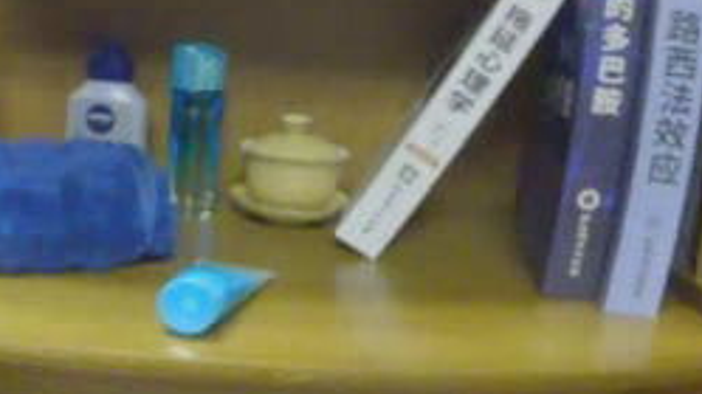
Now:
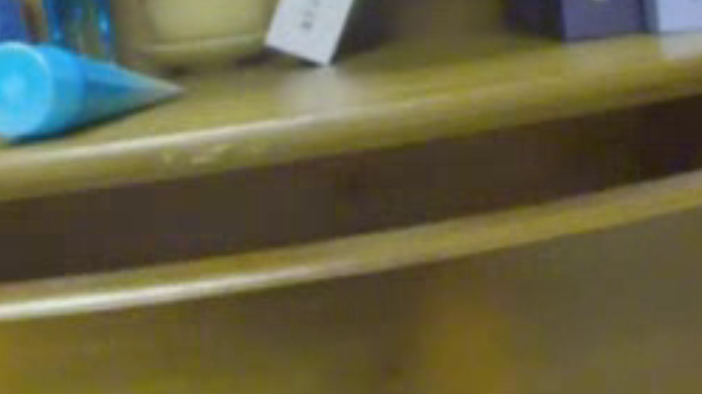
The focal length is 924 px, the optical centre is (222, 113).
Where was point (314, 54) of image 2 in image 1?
[367, 250]
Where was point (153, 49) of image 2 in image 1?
[247, 203]
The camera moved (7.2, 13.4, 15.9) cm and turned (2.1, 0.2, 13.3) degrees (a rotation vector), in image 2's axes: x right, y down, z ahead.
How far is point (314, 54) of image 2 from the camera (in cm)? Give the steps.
Match in image 1: (367, 250)
Lens distortion: too large to triangulate
Depth by eye ≈ 44.6 cm
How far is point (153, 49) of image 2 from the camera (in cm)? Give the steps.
Match in image 1: (247, 203)
Lens distortion: too large to triangulate
Depth by eye ≈ 51.7 cm
